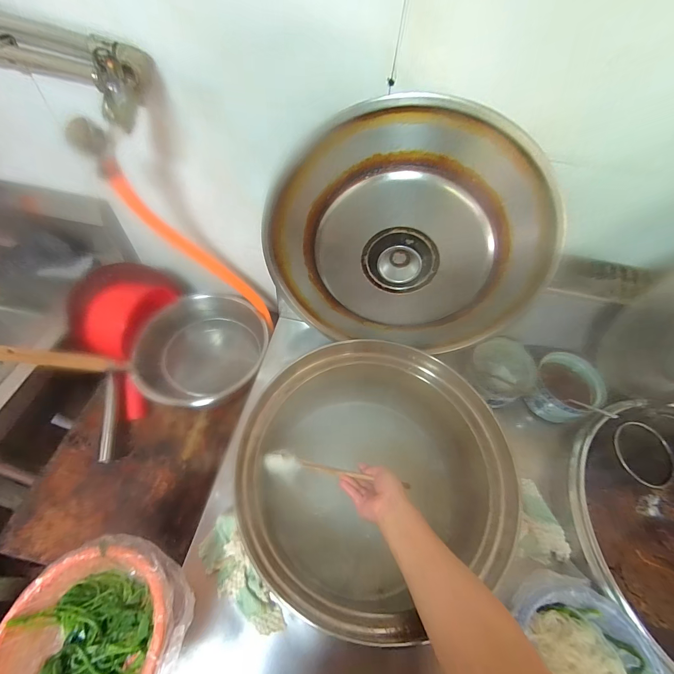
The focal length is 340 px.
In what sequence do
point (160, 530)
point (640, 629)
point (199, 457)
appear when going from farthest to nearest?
1. point (199, 457)
2. point (160, 530)
3. point (640, 629)

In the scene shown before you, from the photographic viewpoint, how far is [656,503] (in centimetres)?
70.8

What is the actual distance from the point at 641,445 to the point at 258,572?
0.74m

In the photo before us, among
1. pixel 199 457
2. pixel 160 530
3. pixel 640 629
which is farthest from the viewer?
pixel 199 457

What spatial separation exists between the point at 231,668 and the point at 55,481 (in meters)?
0.70

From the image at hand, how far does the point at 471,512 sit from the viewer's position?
688mm

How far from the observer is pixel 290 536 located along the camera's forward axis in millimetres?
723

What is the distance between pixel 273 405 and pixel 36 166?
3.316 feet

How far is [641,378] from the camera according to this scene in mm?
632

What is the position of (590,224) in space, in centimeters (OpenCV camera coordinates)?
(57.9, -25.8, 77.5)

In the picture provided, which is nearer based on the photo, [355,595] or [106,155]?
[106,155]

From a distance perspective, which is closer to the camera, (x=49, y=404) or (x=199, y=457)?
(x=199, y=457)

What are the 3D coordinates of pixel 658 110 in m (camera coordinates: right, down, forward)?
(0.611, -0.430, 0.644)

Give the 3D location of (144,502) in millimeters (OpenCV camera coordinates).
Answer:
(-376, 324, 662)

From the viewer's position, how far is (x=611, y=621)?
455 millimetres

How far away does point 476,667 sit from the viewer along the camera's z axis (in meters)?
0.33

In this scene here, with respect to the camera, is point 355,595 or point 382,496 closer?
point 382,496

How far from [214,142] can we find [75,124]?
206 millimetres

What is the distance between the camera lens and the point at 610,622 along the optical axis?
0.46 metres

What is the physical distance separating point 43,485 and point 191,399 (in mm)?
320

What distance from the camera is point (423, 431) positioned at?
30.04 inches

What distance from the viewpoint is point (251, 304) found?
2.522 ft

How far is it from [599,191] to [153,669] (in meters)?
1.10
